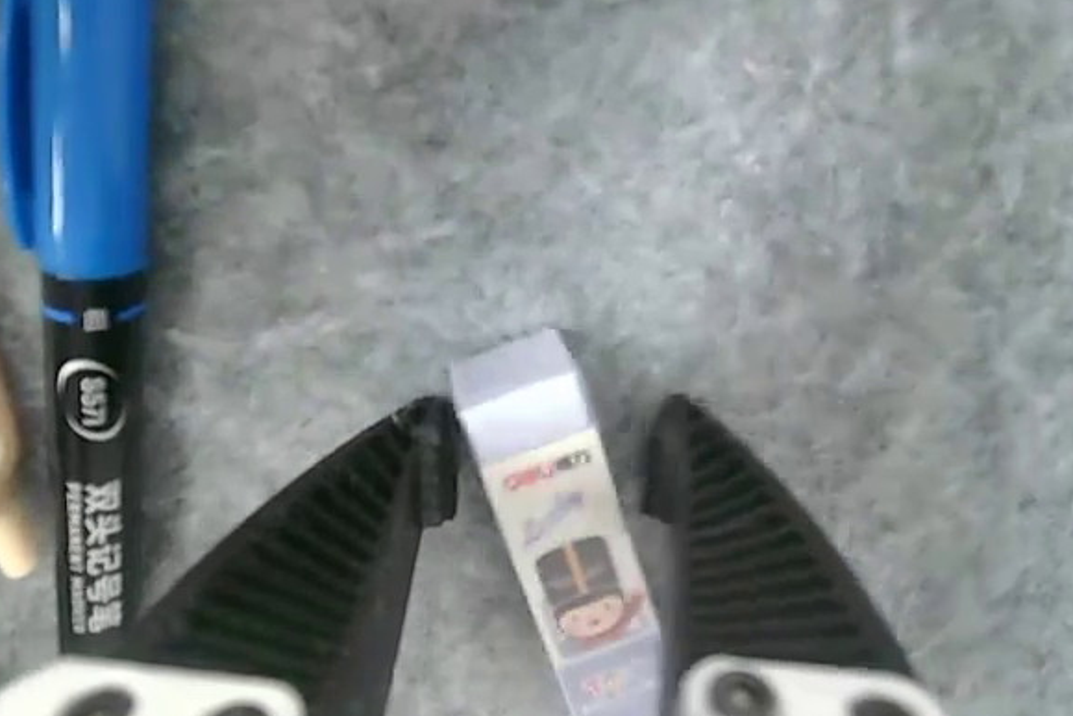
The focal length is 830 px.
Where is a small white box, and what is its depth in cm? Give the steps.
Location: (522, 404)
Edge pixels: (512, 560), (622, 521)
Apparent size = √((622 - 512)² + (560 - 521)²) = 117 px
Real size ≈ 1.6 cm
Depth = focal length × real size / apparent size = 830 × 1.6 / 117 = 11.4 cm
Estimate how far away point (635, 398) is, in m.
0.120
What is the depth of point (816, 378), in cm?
12.2
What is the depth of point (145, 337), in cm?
11.0
